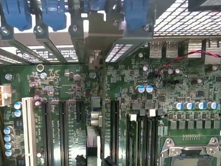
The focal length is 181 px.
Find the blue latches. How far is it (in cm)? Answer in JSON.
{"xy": [54, 11], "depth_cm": 8.9}
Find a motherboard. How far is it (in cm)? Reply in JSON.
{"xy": [59, 87], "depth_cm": 21.5}
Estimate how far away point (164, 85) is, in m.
0.213
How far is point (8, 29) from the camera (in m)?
0.102
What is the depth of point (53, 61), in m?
0.204
